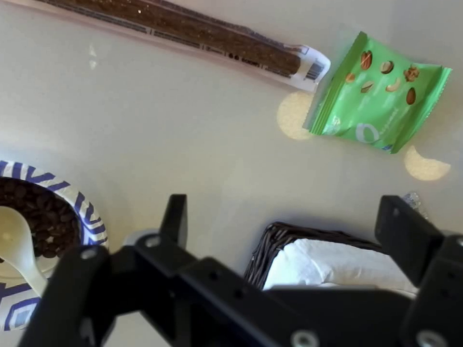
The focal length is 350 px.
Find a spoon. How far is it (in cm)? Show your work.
Pixel: (6, 235)
Edges: (4, 261), (30, 232)
Apparent span = √((30 - 4)² + (261 - 232)²) = 39 px
Actual span ≈ 3.3 cm
Distance = focal length × actual span / apparent span = 350 × 3.3 / 39 = 29.6 cm
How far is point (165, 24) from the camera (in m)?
0.250
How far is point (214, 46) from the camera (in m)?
0.266
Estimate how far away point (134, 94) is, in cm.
27.5
